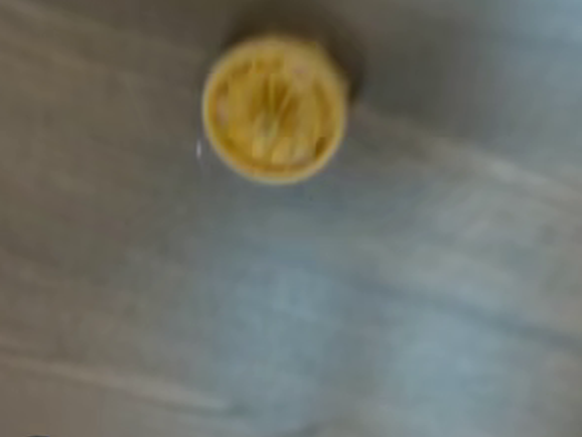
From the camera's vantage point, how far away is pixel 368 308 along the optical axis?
0.936 feet

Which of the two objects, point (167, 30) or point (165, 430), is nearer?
point (167, 30)

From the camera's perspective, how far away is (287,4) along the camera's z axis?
238mm

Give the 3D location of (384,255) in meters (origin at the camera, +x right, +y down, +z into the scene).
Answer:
(0.040, 0.016, 0.273)

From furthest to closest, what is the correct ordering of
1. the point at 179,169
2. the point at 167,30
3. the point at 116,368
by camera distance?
the point at 116,368, the point at 179,169, the point at 167,30

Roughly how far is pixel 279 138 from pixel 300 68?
26mm

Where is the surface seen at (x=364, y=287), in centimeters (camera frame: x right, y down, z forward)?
(3.3, 3.0, 28.1)

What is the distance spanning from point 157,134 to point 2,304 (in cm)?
12.2

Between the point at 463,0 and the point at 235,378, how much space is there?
199 millimetres

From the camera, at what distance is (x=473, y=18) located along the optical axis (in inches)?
8.93

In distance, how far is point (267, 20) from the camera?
24.2 cm

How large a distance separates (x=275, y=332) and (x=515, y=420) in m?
0.123

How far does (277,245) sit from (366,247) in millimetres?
38

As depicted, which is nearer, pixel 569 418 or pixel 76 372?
pixel 569 418

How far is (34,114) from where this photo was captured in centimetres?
27.6

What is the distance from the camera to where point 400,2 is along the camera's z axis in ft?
0.754

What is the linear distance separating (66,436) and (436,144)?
247 mm

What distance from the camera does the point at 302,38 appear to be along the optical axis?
9.54 inches

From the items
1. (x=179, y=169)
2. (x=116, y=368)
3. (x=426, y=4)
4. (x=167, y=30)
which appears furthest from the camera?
(x=116, y=368)

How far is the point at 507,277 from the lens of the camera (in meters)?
0.266

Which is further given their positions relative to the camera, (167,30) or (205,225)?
(205,225)

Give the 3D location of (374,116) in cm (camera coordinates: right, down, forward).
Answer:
(3.3, -3.9, 24.9)

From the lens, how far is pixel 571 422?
291 mm
